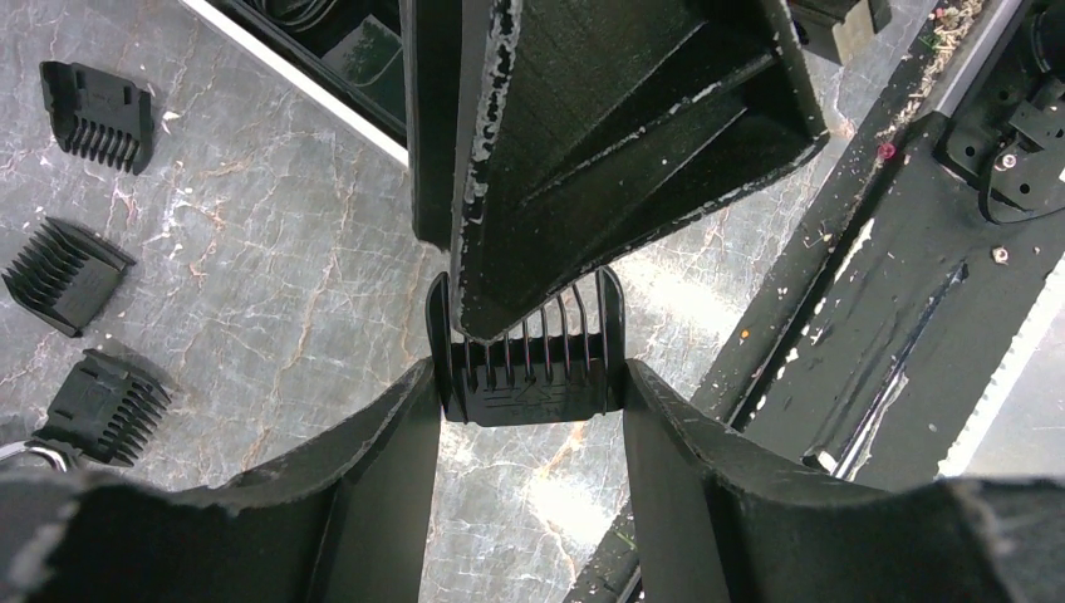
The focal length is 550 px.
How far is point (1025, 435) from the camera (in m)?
0.325
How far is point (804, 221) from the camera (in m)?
0.325
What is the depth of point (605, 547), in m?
0.313
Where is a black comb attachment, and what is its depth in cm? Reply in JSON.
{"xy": [108, 405], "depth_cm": 27.9}
